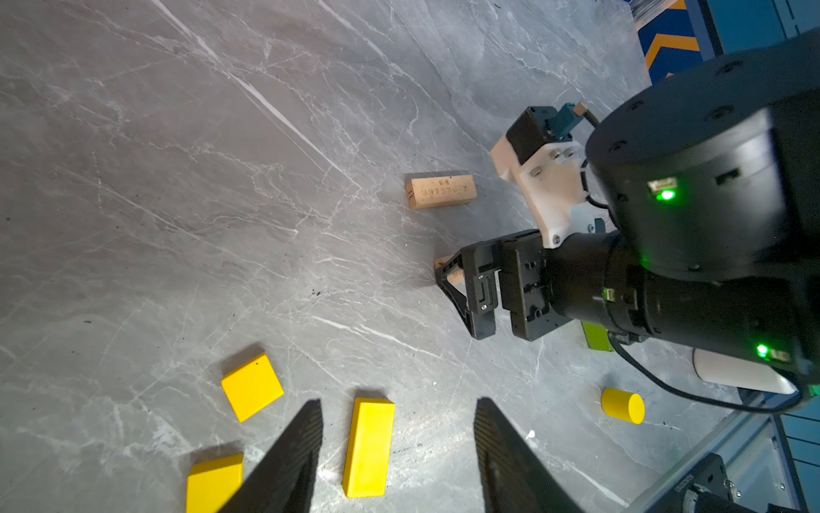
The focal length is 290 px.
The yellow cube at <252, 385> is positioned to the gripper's left.
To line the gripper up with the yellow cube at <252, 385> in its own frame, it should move 9.9 cm to the left and 7.7 cm down.
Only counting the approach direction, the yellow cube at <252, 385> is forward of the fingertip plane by 7.7 cm.
